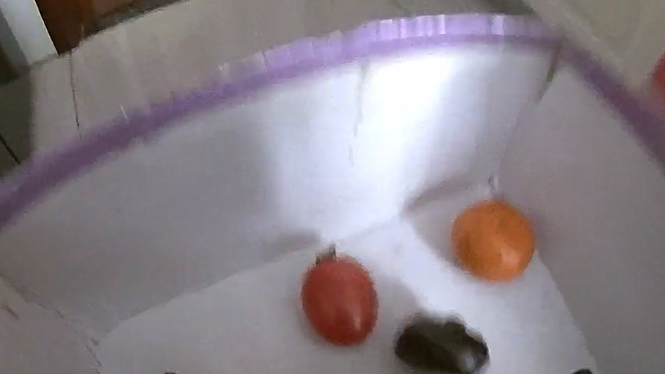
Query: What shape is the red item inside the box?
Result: Rounded and oval, like an egg.
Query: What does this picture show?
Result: It shows the inside of a white box with a purple edge, with a few small, colourful items lying at the bottom.
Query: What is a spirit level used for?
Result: It is used to check whether a surface is perfectly horizontal or vertical.
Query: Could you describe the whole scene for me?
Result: A white-walled box with a purple rim holds a few small items, including a red oval one, a round orange one and a dark, lumpy one. Light falls across the far wall of the box, and the picture is a little blurry. Beyond the rim there is a pale surface, with something brown in the upper left corner.
Query: Would a 0.07 meters slot accommodate the item located at (339,300) widthwise?
Result: Yep
